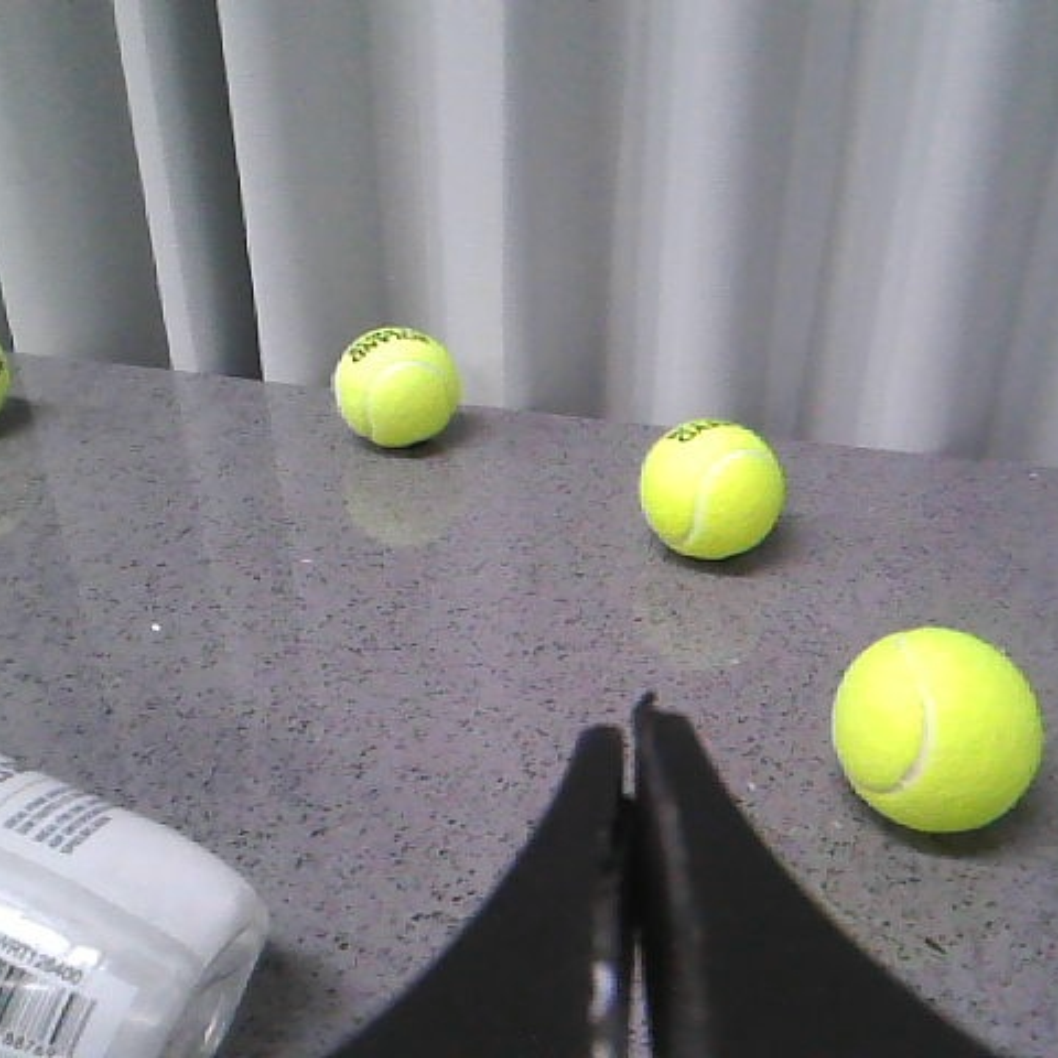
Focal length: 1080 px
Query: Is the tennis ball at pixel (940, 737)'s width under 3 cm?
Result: no
